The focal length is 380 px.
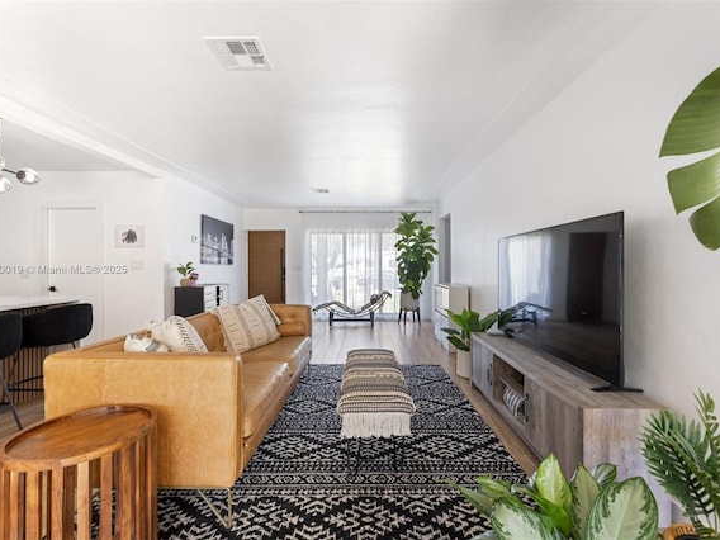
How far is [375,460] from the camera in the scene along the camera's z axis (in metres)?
2.30

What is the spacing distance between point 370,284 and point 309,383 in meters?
4.52

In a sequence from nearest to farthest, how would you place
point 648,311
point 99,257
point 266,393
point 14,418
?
point 648,311 → point 266,393 → point 14,418 → point 99,257

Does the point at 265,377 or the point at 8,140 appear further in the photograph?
the point at 8,140

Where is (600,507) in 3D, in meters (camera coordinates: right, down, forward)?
(0.47, 0.47, 0.74)

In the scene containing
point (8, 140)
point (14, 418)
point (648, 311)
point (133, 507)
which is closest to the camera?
point (133, 507)

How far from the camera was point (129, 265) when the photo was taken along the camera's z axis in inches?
199

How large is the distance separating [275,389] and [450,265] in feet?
15.6

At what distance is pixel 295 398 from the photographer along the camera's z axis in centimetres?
332

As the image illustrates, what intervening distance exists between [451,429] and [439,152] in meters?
2.83

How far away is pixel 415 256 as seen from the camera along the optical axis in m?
6.96

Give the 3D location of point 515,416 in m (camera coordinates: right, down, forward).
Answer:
(0.99, 0.94, 2.42)

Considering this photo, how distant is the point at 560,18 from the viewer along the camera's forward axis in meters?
1.85

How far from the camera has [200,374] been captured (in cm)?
172

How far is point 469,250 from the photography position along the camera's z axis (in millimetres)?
5016

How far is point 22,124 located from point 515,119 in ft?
13.3

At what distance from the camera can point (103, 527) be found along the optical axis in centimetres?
136

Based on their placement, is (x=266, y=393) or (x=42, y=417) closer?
(x=266, y=393)

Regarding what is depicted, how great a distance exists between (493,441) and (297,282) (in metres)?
6.21

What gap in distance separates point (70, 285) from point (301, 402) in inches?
154

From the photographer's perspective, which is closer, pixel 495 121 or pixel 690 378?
pixel 690 378

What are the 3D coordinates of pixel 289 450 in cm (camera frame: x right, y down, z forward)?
(-44, 113, 242)

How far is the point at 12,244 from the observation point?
16.7ft
